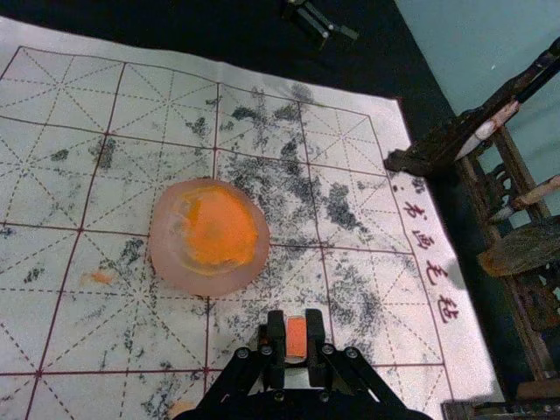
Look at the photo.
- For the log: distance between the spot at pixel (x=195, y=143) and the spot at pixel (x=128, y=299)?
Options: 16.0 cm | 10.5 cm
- 16.0 cm
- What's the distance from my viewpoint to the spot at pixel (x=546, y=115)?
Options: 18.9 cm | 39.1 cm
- 39.1 cm
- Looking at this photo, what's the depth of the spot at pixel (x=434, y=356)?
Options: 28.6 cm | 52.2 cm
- 28.6 cm
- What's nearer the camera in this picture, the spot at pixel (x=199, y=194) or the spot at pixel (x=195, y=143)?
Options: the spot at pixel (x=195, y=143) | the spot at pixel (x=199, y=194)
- the spot at pixel (x=199, y=194)
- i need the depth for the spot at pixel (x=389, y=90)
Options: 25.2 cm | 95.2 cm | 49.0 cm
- 49.0 cm
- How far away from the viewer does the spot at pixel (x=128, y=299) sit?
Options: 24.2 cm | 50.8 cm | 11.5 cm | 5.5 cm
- 24.2 cm
